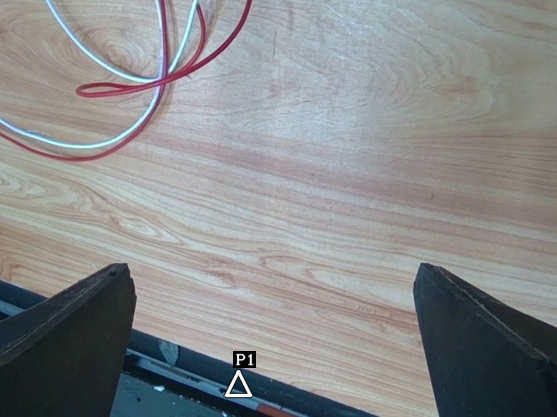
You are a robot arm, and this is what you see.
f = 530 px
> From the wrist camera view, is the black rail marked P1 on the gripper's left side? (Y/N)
Y
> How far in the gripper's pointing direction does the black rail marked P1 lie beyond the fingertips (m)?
0.048 metres
